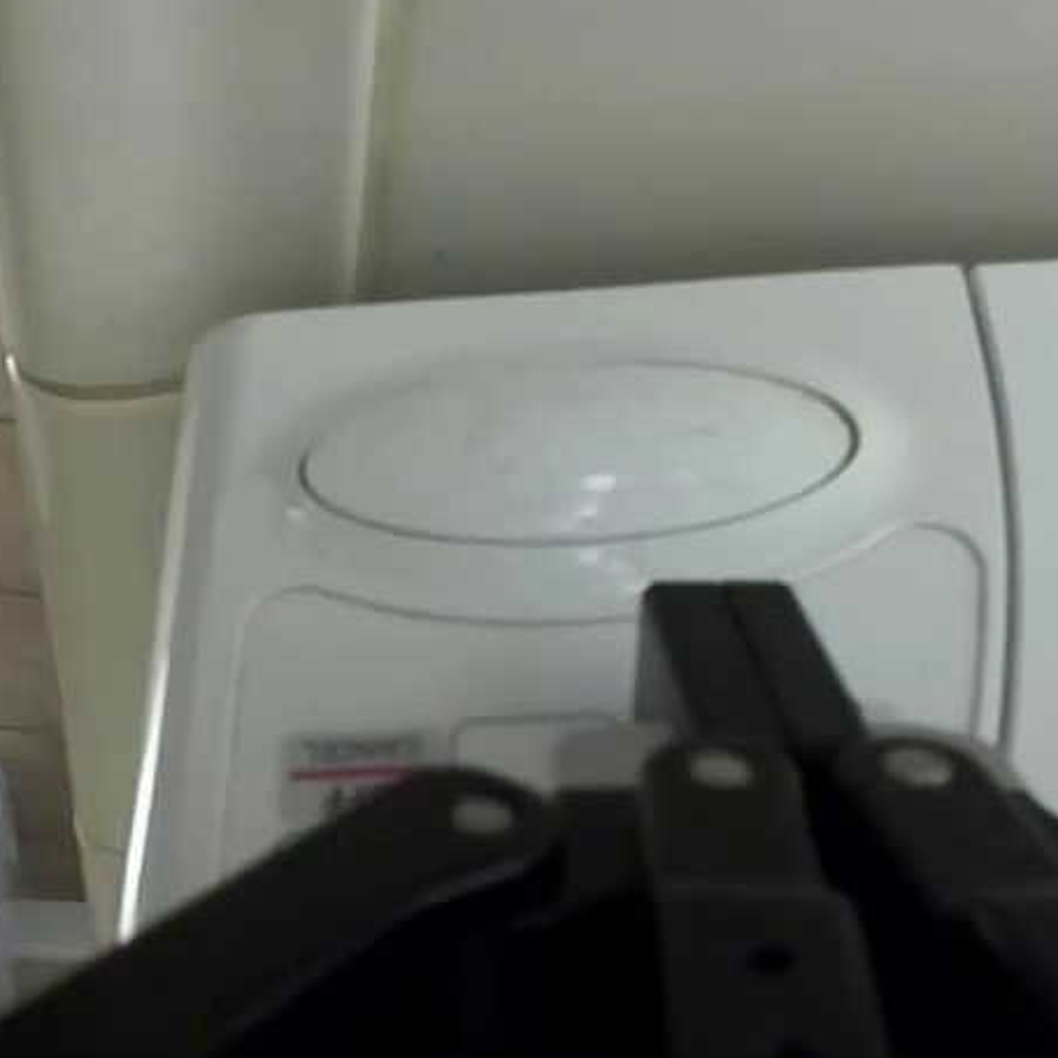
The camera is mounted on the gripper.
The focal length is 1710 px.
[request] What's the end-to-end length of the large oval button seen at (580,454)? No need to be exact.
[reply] close to 6cm
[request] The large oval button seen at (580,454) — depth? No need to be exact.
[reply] 20cm or so.
